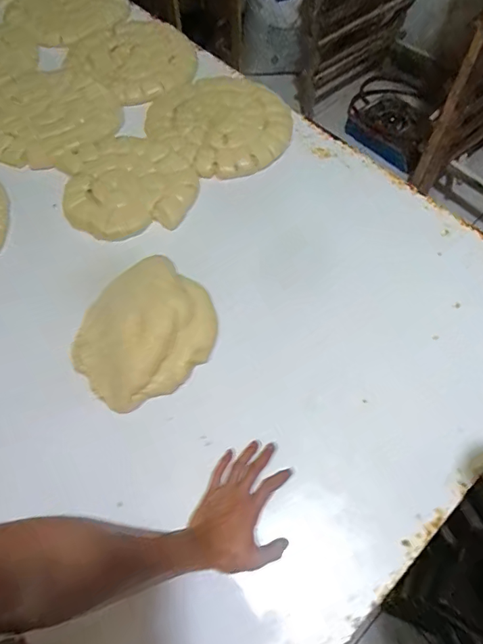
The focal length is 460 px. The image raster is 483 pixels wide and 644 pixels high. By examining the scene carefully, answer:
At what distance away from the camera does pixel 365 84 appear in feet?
7.82

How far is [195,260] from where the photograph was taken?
88.5cm

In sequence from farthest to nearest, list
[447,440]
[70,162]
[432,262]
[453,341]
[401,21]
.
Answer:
[401,21] > [70,162] > [432,262] > [453,341] > [447,440]

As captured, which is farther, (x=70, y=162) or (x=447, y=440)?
(x=70, y=162)

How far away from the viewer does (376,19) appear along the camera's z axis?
199.0 centimetres

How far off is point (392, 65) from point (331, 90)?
0.32m

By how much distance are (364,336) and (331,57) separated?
5.736ft

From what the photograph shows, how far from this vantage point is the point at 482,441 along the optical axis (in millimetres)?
691

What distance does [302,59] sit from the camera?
2113 mm

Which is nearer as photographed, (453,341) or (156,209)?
(453,341)

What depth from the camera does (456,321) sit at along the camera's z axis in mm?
795

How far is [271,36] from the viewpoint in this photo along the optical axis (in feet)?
6.92

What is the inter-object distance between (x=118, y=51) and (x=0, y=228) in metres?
0.58

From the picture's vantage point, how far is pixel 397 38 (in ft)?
7.21

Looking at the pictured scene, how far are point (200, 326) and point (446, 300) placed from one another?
1.450 ft

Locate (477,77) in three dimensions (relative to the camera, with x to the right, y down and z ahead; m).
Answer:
(0.778, -0.804, 1.499)

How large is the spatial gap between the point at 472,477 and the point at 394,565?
175 mm

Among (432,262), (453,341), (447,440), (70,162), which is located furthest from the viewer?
(70,162)

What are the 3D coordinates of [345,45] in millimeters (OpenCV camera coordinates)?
(455, -1211, 1997)

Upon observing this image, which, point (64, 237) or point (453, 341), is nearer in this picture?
point (453, 341)

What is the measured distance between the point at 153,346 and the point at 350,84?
7.086 feet

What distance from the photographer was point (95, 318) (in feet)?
2.56

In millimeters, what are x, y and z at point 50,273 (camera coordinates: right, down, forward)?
(-372, -94, 887)
